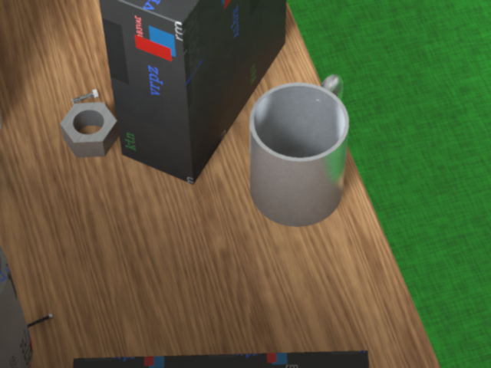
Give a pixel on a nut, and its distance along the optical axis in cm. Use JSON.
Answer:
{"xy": [86, 119], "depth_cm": 102.7}

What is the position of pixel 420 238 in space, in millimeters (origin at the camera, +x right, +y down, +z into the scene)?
(265, 82, 1964)

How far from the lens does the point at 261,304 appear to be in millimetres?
941

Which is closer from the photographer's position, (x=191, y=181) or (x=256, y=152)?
(x=256, y=152)

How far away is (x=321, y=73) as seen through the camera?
2.149 metres

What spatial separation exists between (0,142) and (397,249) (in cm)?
102.8

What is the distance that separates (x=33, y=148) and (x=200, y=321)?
206 millimetres

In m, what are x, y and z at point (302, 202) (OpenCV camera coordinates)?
(0.042, 0.013, 0.951)

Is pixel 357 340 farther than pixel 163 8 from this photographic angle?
Yes

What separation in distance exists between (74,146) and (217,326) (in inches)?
7.41

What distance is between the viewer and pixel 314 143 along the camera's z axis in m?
1.001

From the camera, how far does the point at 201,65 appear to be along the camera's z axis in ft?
2.997

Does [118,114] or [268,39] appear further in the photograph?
[268,39]

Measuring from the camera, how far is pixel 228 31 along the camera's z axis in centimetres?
93.8

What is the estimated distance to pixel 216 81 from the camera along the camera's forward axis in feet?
3.141

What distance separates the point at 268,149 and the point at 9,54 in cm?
28.0

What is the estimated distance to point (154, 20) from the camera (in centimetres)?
85.9

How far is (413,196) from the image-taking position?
200.8 cm
